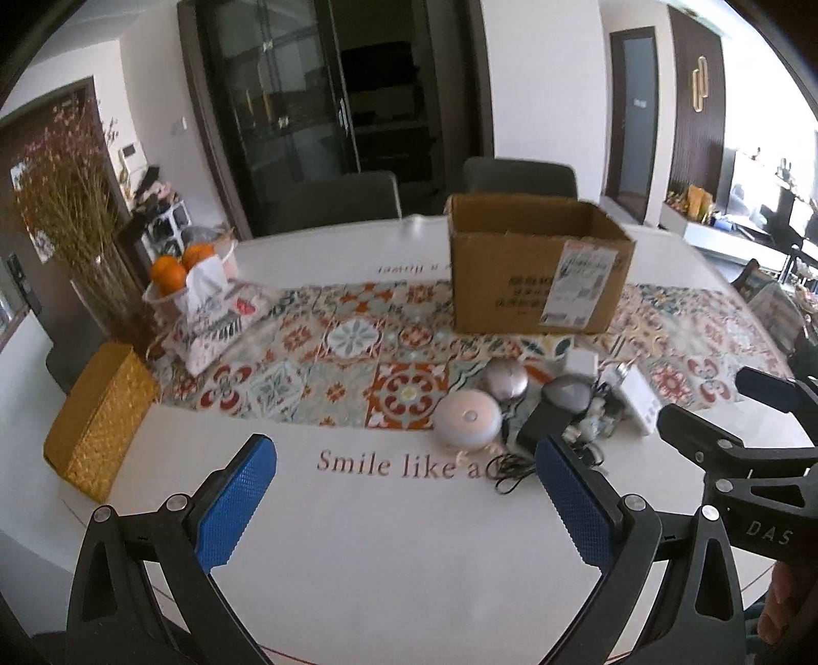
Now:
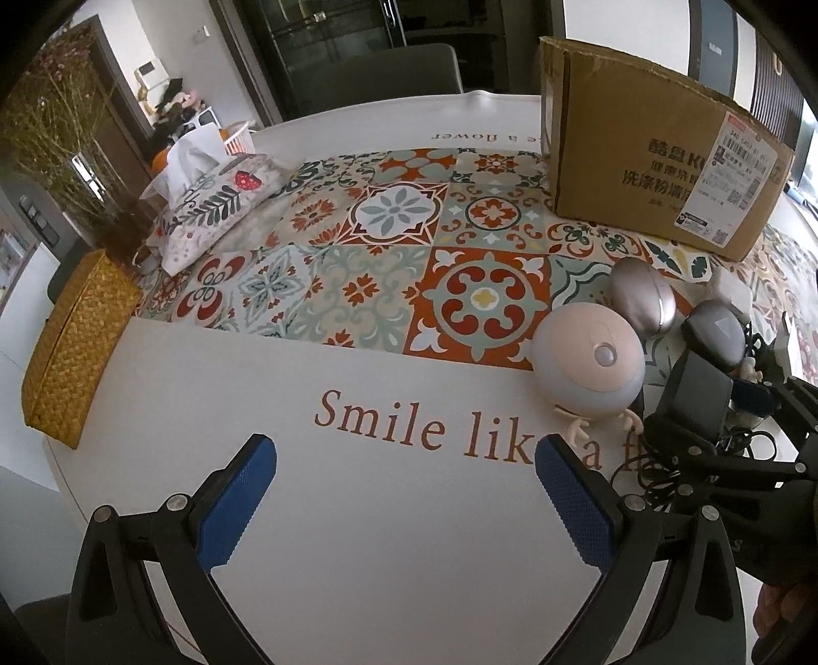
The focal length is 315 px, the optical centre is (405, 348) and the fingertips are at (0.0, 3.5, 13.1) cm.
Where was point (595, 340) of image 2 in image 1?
[465, 409]
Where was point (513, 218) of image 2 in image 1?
[428, 339]
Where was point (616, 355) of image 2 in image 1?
[477, 415]
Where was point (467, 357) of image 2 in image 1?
[399, 427]
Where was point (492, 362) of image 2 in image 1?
[413, 428]
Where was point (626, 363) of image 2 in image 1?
[484, 419]
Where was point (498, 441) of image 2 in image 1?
[419, 467]
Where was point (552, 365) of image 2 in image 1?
[442, 425]
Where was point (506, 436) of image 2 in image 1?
[423, 464]
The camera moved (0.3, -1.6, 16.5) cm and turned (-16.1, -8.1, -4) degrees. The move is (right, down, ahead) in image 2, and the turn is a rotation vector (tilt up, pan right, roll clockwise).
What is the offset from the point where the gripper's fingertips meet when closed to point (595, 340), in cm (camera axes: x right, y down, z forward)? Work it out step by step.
In image 1: (465, 409)
Lens distortion: too large to triangulate
Depth ≈ 14.6 cm
Right of the camera ≈ 10.1 cm
Down from the camera ≈ -0.4 cm
Offset = (right, down, depth) − fingertips = (10.1, -0.4, 14.6) − (0.0, 3.5, 13.1) = (10.1, -3.9, 1.5) cm
Between the fingers? no
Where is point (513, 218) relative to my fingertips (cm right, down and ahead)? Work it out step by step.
In image 1: (428, 339)
Lens distortion: too large to triangulate
Depth ≈ 25.1 cm
Right of the camera ≈ 9.5 cm
Down from the camera ≈ -11.5 cm
Offset = (right, down, depth) − fingertips = (9.5, -11.5, 25.1) − (0.0, 3.5, 13.1) = (9.5, -15.0, 12.0) cm
Between the fingers? no
